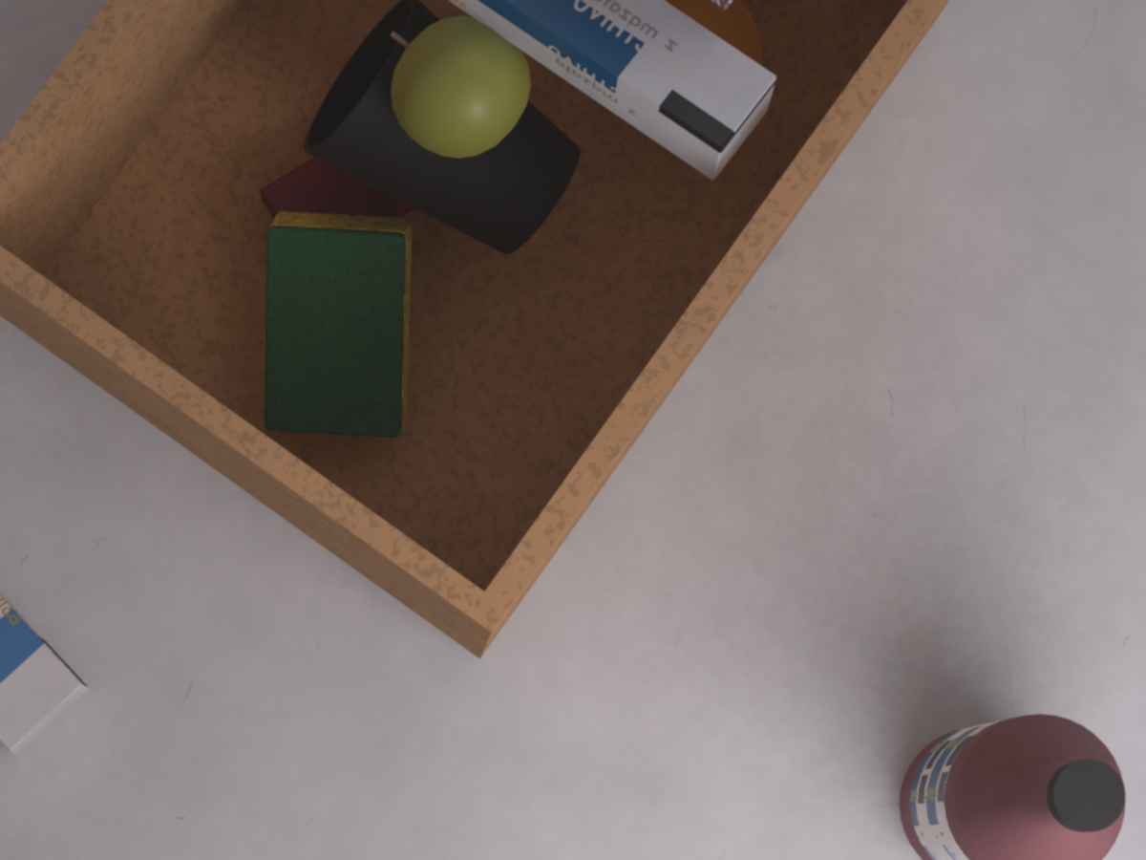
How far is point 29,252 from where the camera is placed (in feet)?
5.733

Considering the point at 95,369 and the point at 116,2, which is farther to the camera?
the point at 95,369

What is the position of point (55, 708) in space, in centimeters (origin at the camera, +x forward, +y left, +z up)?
(175.9, 24.9, -13.4)

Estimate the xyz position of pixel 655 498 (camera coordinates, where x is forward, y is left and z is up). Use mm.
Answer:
(1822, -41, -34)

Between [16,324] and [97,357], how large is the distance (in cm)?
17.1

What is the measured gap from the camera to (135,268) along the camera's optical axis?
182.0 cm

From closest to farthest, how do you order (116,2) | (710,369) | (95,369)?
(116,2) → (95,369) → (710,369)

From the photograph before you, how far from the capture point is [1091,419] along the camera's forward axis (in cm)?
183.7

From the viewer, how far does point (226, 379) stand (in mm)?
1815

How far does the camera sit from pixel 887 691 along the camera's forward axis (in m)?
1.816

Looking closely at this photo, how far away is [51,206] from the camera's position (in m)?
1.724

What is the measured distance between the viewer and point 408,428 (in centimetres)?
181.7

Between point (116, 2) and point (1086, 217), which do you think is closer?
point (116, 2)

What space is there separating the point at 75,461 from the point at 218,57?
21.4 centimetres

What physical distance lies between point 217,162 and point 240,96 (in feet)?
0.118

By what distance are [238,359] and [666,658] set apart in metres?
0.259

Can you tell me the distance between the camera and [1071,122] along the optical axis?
185.4cm
